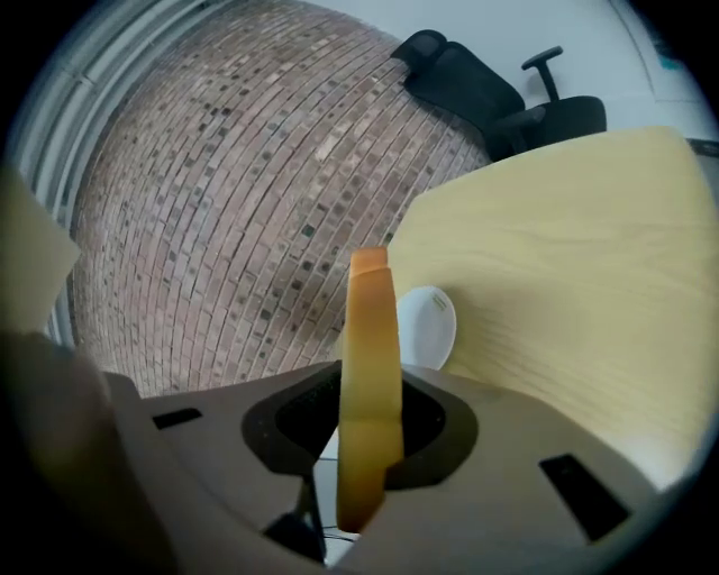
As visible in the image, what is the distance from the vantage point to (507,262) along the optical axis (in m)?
0.169

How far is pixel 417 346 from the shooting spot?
23.3cm

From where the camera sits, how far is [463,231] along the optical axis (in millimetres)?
260

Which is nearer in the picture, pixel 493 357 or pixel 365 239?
pixel 493 357

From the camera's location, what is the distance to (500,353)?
0.446 ft

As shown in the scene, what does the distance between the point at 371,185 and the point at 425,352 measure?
2.145ft

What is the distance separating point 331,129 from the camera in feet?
1.773

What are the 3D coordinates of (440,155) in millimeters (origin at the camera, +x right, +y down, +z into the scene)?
(398, -642, 677)

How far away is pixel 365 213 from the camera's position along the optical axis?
660mm

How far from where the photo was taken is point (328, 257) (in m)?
0.664

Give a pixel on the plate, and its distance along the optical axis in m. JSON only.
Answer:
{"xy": [429, 327], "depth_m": 0.229}

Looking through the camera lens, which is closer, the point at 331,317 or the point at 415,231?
the point at 415,231

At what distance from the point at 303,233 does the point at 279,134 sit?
422 mm

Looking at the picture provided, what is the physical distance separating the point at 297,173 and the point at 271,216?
19.1 cm

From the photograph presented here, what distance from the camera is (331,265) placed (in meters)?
0.675

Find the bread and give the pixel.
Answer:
(370, 336)

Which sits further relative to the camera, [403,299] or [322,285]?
[322,285]

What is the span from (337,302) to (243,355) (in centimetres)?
51.4

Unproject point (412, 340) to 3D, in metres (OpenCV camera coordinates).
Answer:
(0.080, 0.087, 0.247)
